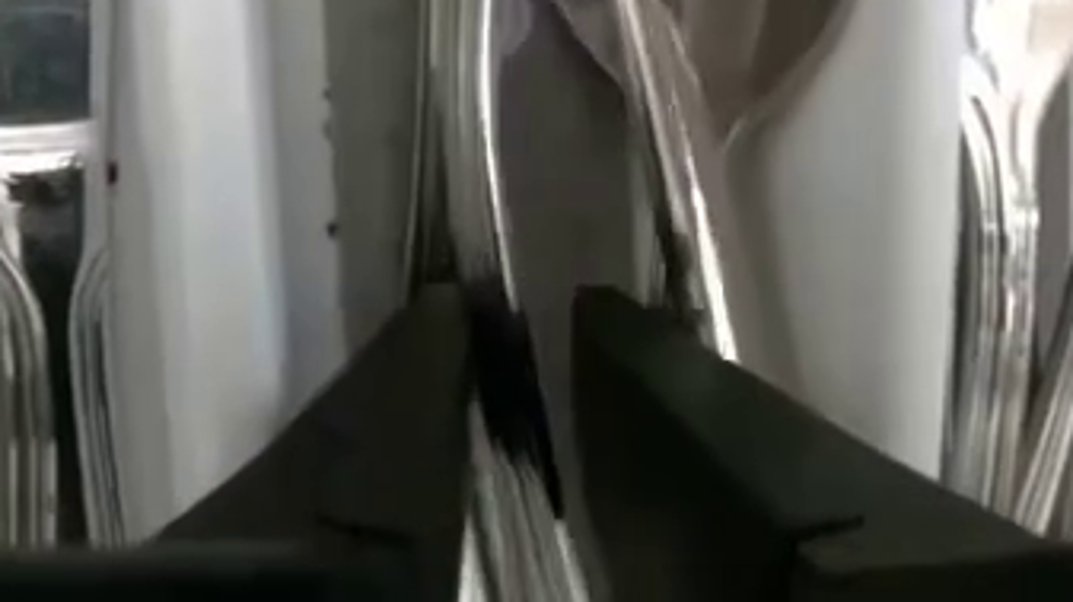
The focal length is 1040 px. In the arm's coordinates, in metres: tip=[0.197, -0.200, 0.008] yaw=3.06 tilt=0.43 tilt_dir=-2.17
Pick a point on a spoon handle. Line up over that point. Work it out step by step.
Spoon handle: pixel (482, 281)
Where the gripper would land: (513, 340)
Error right in the image ≈ -0.007 m
Error up in the image ≈ 0.007 m
Image right, in the arm's axes = (cos(yaw), sin(yaw)) = (cos(3.06), sin(3.06)) = (-0.997, 0.082)
Image up, in the arm's axes = (-sin(yaw), cos(yaw)) = (-0.082, -0.997)
Move = error right * image right + error up * image up = -0.007 * (-0.997, 0.082) + 0.007 * (-0.082, -0.997) = (0.006, -0.008) m
Goal = tip + move = (0.197, -0.200) + (0.006, -0.008) = (0.203, -0.208) m
Length of the move = sqrt(0.006^2 + (-0.008)^2) = 0.010 m
Lined up to begin with (within 0.02 m)? 0.010 < 0.02, so yes
